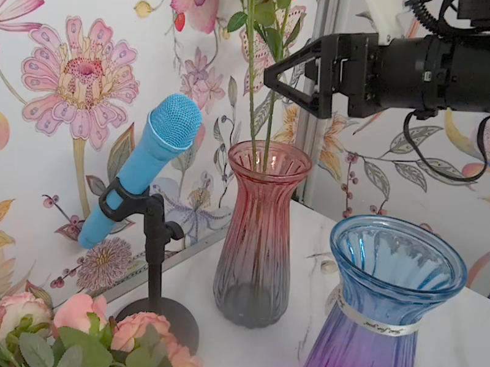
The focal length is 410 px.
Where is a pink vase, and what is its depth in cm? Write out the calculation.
Location: (253, 260)
Opposite edges: (251, 327), (271, 142)
Size in the image = √((271 − 251)² + (327 − 142)²) = 186 px
True size ≈ 22.5 cm
Distance from the camera = focal length × true size ÷ size in the image = 410 × 22.5 ÷ 186 = 49.6 cm
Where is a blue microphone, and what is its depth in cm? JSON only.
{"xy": [172, 122], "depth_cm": 37.4}
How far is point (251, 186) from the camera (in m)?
0.47
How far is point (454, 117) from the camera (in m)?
0.66
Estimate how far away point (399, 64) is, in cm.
34.0
